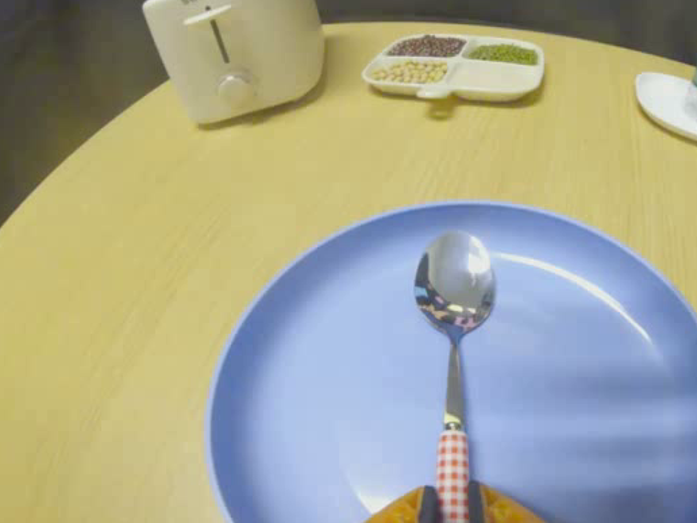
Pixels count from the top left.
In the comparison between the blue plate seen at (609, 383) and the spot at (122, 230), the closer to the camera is the blue plate seen at (609, 383).
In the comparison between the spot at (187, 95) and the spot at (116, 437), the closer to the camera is the spot at (116, 437).
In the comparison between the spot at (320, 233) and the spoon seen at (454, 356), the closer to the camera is the spoon seen at (454, 356).
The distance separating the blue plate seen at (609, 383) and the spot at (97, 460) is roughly 263 millimeters.
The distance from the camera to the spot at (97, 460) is 193 millimeters.
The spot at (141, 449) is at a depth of 192 millimeters.
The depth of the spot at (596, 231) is 181 millimeters.
